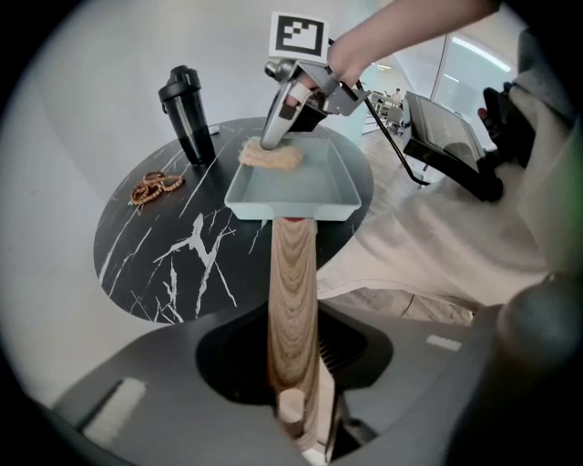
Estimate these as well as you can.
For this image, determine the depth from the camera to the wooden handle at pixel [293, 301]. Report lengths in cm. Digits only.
8.2
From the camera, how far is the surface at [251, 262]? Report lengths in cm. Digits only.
14.6
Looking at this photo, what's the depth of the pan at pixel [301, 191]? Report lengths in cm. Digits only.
20.6
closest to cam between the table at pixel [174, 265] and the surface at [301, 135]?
table at pixel [174, 265]
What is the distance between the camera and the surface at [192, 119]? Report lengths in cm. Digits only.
20.0
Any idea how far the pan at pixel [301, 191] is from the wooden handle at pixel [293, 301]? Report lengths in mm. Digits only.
165
